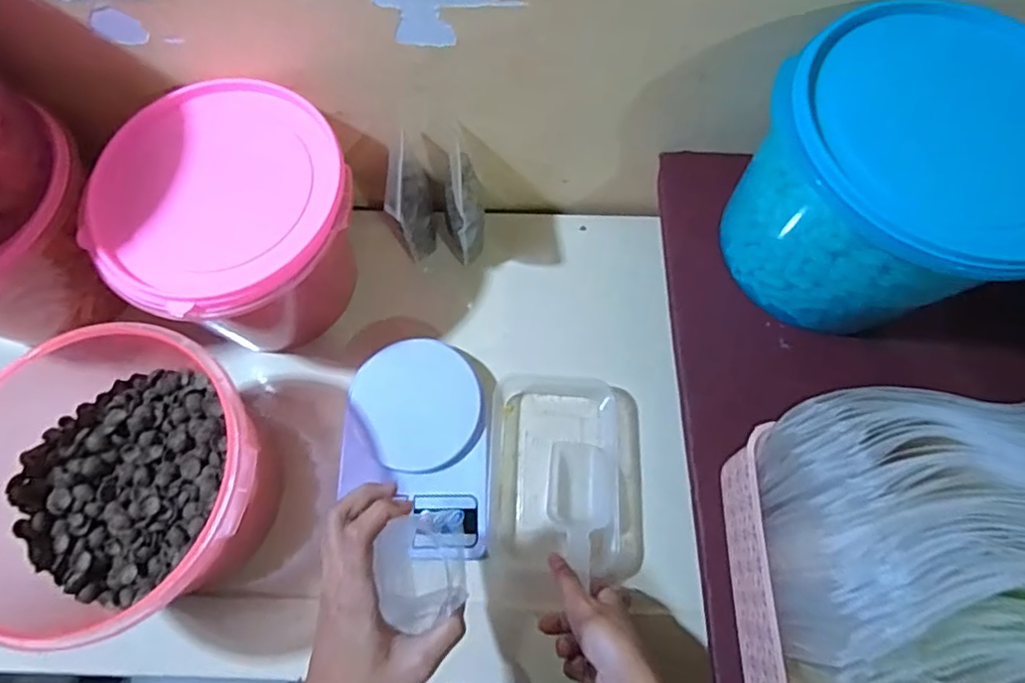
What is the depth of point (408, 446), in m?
0.560
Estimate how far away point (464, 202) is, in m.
0.606
